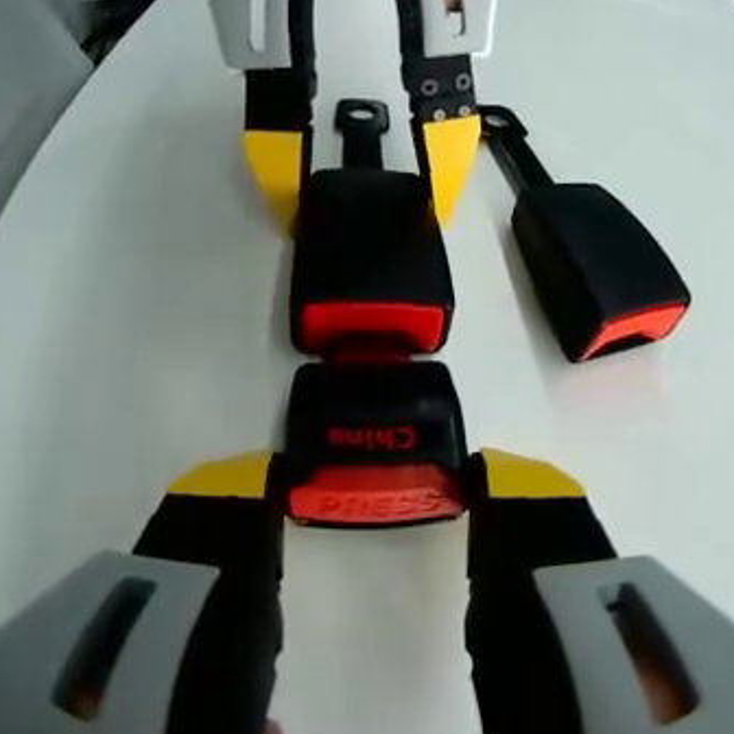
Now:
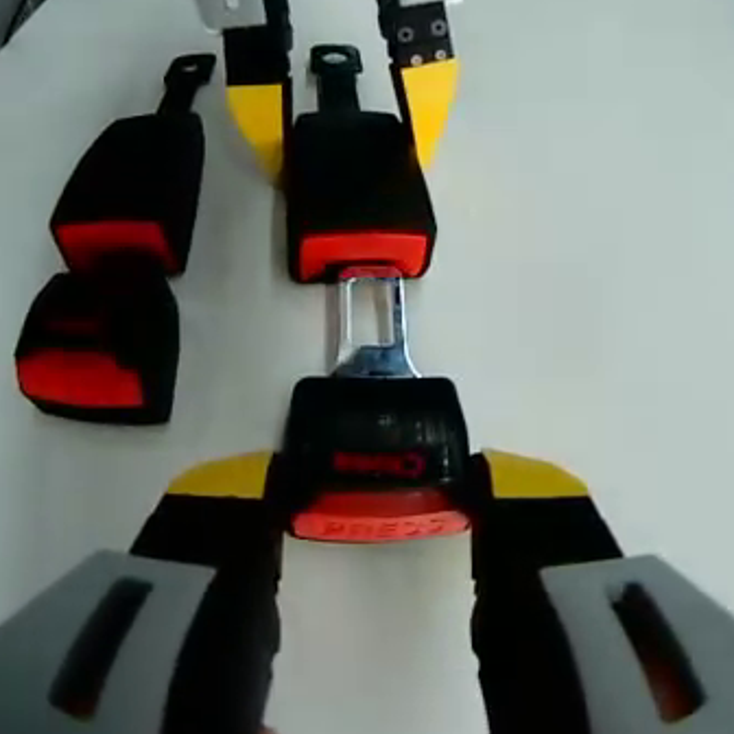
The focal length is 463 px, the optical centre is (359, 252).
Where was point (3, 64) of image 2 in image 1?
[106, 83]
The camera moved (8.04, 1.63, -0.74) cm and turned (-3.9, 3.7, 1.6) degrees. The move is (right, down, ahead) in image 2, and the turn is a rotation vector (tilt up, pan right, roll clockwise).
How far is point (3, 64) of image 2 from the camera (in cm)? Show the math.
Same point in image 1: (106, 83)
Lens distortion: too large to triangulate
Estimated depth ≈ 25.6 cm
